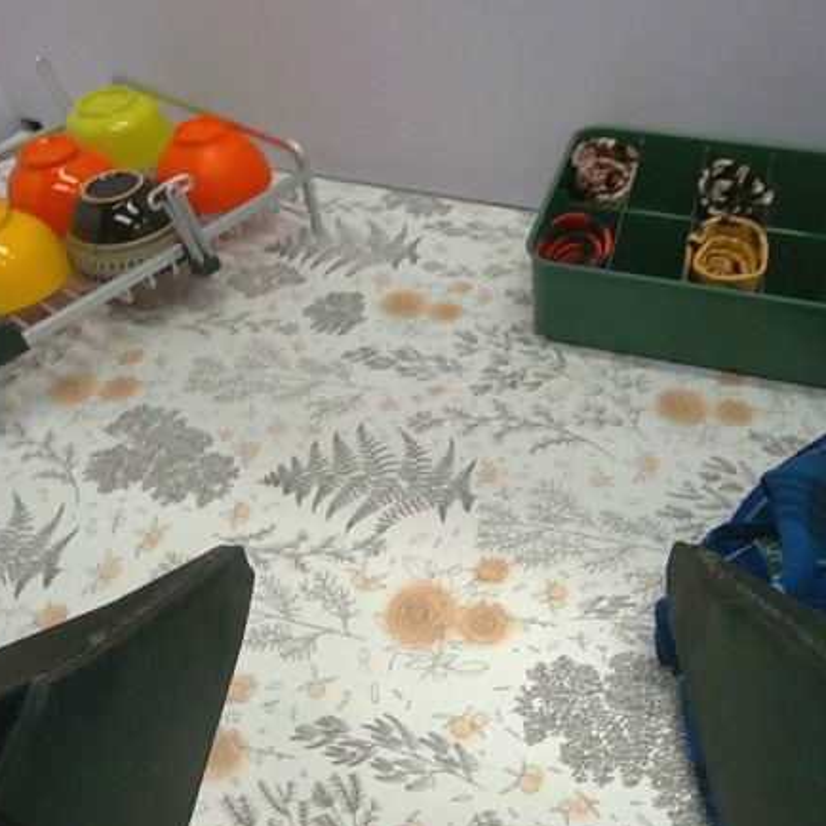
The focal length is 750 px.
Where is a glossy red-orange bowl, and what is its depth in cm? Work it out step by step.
Location: (210, 151)
Opposite edges: (174, 133), (250, 198)
Size in the image = √((250 - 174)² + (198 - 133)²) = 100 px
True size ≈ 8.7 cm
Depth = focal length × true size / size in the image = 750 × 8.7 / 100 = 65.2 cm
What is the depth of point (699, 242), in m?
0.60
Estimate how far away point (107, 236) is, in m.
0.61
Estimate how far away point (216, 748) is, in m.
0.42
